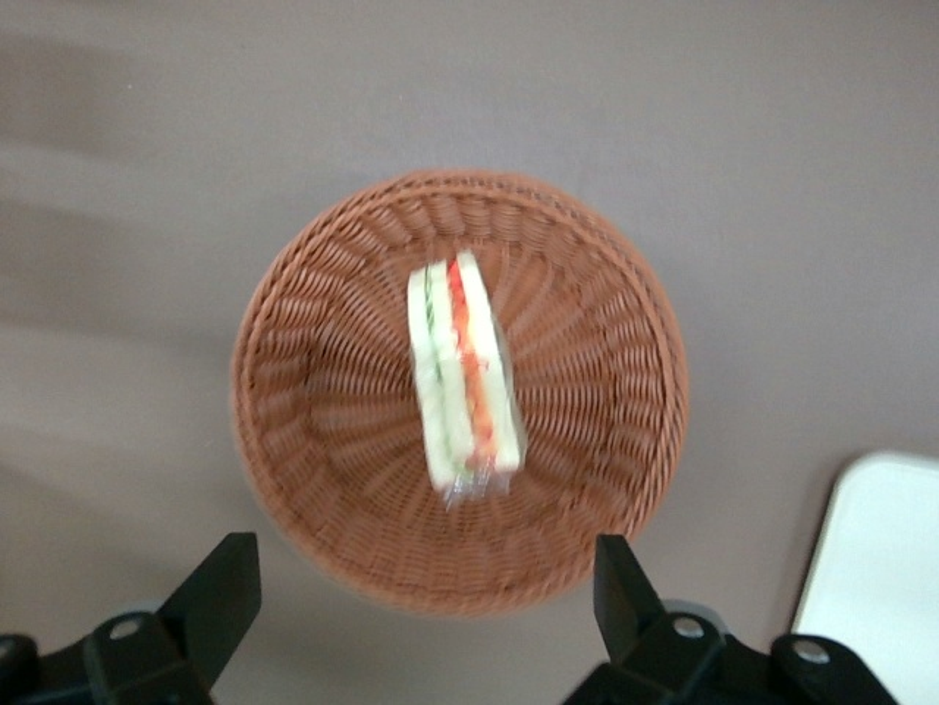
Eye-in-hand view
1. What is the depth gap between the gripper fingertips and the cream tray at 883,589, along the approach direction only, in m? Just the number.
0.249
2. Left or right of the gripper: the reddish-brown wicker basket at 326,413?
left
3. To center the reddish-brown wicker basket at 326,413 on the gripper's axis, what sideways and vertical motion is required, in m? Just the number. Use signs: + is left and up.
[0.092, -0.026]
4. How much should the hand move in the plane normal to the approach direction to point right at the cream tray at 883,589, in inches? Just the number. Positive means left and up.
[-13.1, -6.7]
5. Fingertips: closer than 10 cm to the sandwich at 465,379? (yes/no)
No
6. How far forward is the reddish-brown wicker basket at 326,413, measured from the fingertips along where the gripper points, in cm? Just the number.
24.4
